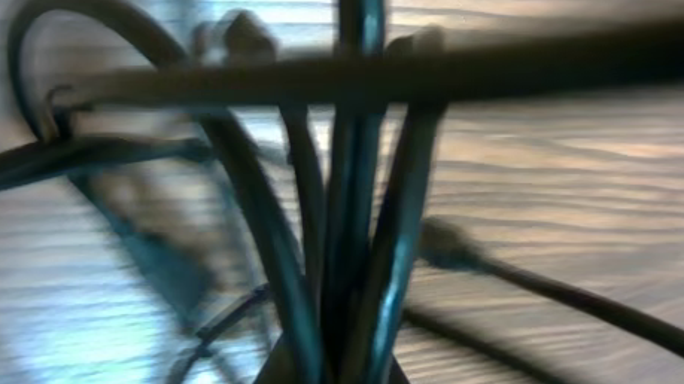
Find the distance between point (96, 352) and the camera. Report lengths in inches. 5.8 inches
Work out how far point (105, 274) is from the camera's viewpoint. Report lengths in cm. 14.4 centimeters
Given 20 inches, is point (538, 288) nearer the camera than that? yes
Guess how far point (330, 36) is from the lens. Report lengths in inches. 6.1 inches
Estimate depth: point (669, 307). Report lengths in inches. 10.6 inches
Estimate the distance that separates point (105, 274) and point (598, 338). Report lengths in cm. 23.2 centimeters
